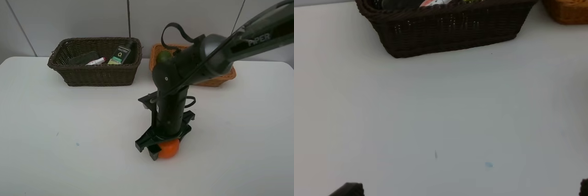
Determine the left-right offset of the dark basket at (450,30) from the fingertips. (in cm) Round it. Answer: About 2 centimetres to the left, I think.
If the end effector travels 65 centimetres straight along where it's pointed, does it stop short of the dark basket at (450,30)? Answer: No
